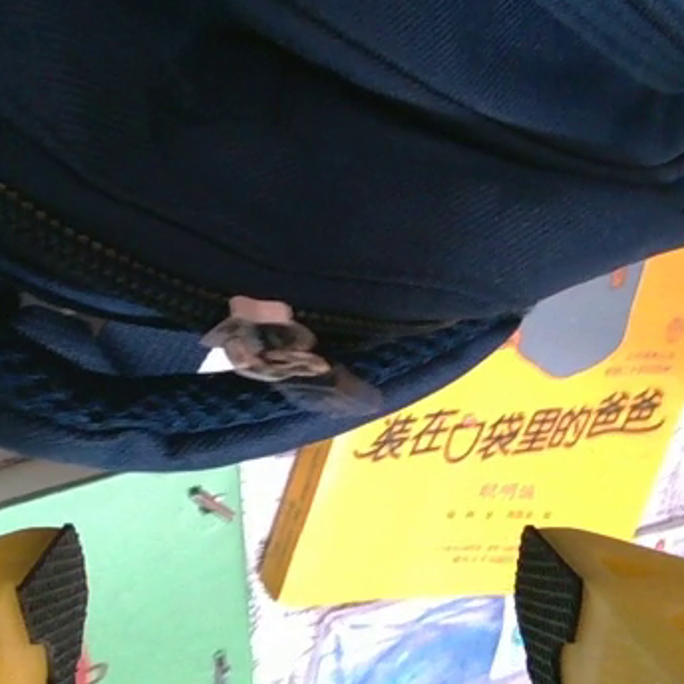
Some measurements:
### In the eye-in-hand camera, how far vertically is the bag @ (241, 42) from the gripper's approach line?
up by 2.1 inches

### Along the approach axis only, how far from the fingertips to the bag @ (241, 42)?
around 1.7 inches

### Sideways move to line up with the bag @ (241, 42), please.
left by 0.3 inches

